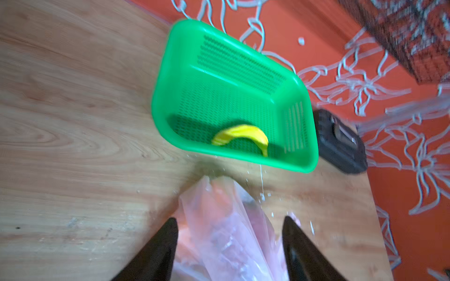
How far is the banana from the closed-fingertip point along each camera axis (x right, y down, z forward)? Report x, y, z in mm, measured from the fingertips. (31, -60, 276)
